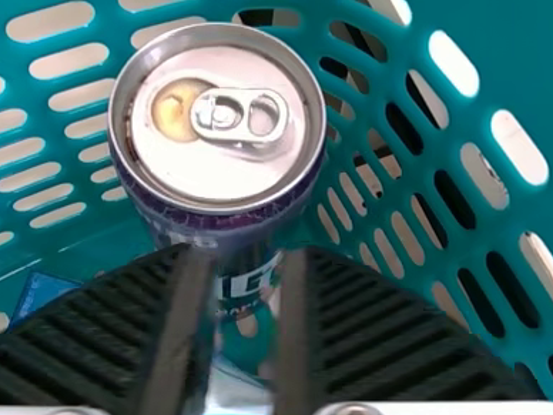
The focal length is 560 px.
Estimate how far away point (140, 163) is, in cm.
13.8
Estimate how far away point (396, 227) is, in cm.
21.6
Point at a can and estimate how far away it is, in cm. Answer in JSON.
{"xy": [218, 123], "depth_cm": 14.0}
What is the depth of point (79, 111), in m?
0.200
